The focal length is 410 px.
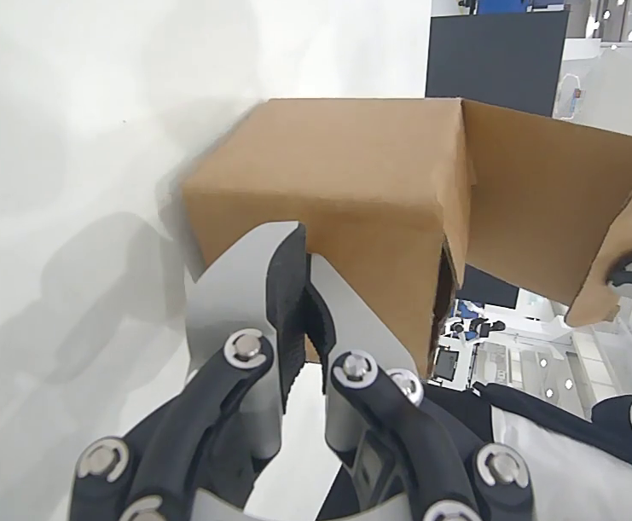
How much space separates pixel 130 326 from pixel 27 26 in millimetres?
87

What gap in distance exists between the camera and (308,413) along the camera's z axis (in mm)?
303

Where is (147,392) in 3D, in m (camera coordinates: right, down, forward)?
(-0.060, 0.047, 0.141)

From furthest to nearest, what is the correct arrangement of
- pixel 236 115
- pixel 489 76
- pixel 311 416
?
pixel 489 76 → pixel 311 416 → pixel 236 115

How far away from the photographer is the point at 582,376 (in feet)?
18.027

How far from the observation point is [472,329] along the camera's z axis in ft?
22.098

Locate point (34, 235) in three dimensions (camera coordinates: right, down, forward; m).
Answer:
(-0.070, -0.006, 0.097)

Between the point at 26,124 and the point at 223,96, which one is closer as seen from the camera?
the point at 26,124

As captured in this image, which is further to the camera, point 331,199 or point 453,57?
point 453,57

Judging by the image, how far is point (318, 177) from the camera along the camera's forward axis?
13.8 cm

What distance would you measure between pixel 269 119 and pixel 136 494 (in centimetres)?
15.0

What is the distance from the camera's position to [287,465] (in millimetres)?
275

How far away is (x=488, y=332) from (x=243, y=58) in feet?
23.516

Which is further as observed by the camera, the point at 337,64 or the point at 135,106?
the point at 337,64

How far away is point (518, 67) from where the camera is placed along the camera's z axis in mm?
961

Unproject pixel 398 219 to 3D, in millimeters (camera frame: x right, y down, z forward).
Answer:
(25, -13, 127)

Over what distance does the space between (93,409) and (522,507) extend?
11.5cm

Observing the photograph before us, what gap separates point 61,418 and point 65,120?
0.081 m

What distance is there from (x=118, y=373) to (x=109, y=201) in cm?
5.5

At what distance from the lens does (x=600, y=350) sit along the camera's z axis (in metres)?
5.812

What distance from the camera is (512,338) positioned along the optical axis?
654.5cm

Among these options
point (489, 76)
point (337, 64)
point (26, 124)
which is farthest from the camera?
point (489, 76)

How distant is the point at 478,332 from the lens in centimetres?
673.4
